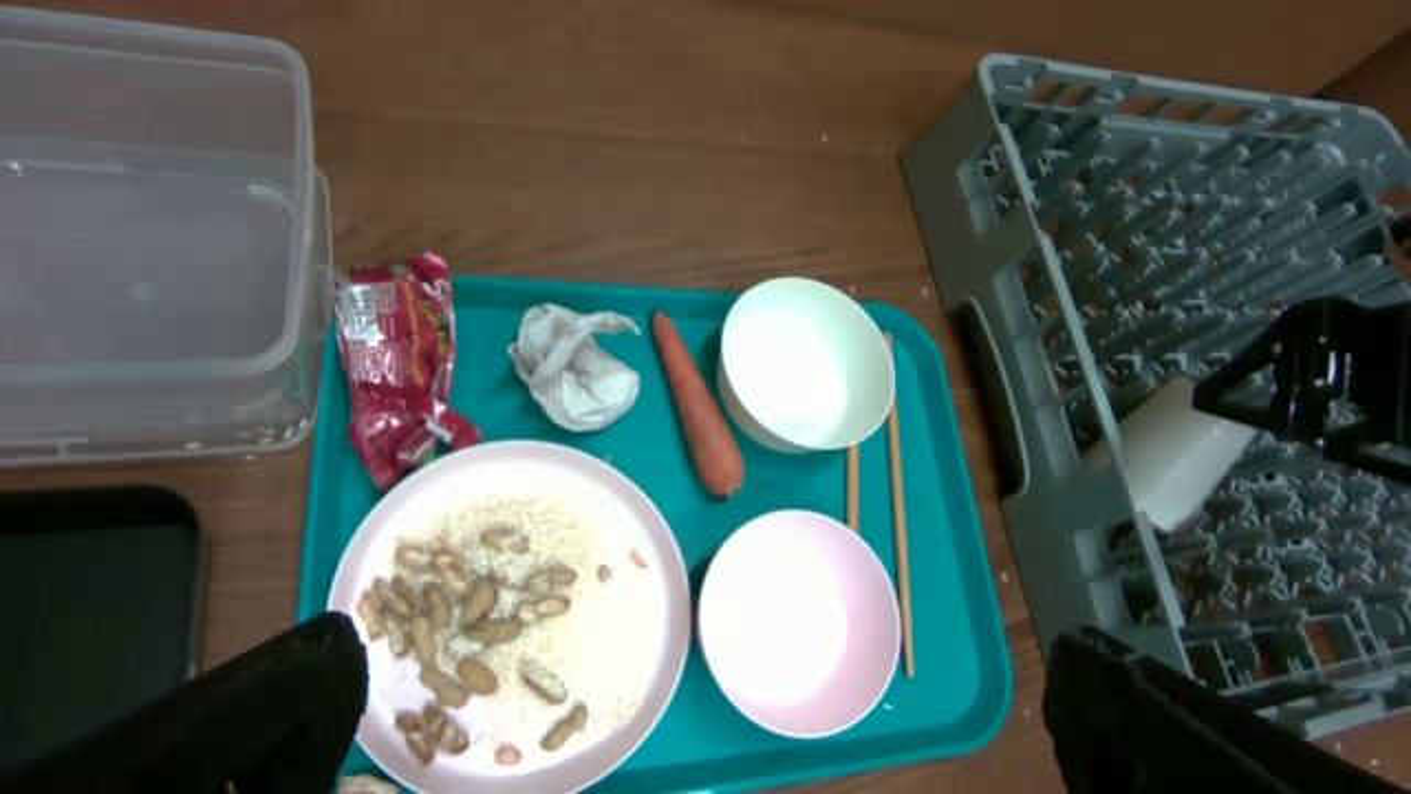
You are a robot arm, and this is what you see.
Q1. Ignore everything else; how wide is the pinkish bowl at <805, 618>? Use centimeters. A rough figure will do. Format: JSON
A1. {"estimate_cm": 12}

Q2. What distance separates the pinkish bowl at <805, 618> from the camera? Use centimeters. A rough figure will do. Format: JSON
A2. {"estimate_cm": 43}

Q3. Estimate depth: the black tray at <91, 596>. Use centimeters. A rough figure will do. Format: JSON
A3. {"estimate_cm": 34}

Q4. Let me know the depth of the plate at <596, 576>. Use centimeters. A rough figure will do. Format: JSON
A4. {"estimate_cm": 41}

